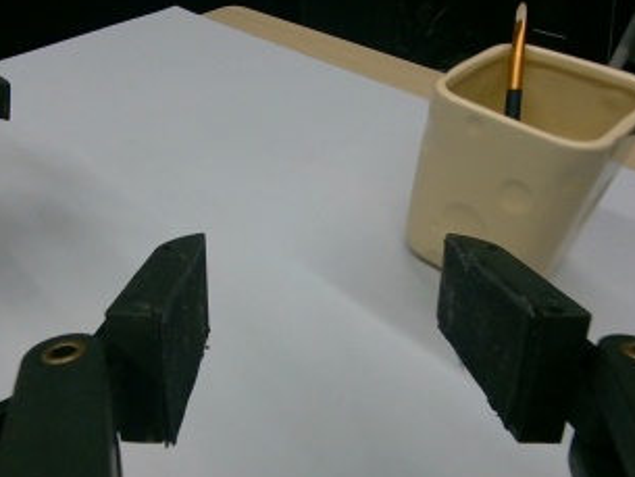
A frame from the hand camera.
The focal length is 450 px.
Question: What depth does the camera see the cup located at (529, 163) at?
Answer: 19.6 centimetres

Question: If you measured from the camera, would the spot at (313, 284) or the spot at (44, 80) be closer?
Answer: the spot at (313, 284)

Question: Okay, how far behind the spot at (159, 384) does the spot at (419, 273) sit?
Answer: 20.7 centimetres

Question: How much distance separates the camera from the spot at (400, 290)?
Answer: 26.8 centimetres

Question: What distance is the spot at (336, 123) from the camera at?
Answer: 39.9 centimetres

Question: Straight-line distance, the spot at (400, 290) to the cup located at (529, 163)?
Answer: 10.3 centimetres

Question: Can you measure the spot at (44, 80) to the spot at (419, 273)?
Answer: 42.9 centimetres

